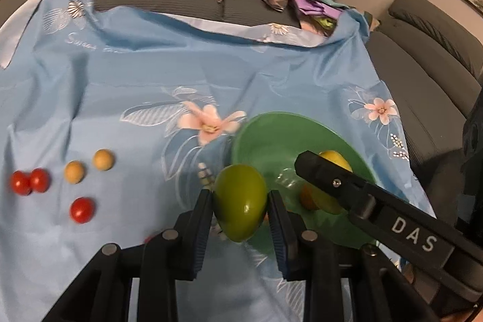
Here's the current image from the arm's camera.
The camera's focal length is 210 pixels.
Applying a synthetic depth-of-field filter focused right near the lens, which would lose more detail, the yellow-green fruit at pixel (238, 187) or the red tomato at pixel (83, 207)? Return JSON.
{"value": "the red tomato"}

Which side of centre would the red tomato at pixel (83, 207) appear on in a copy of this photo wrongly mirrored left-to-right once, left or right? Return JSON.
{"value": "right"}

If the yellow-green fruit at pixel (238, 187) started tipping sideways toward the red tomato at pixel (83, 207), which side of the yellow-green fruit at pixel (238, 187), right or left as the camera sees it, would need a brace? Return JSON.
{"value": "left"}

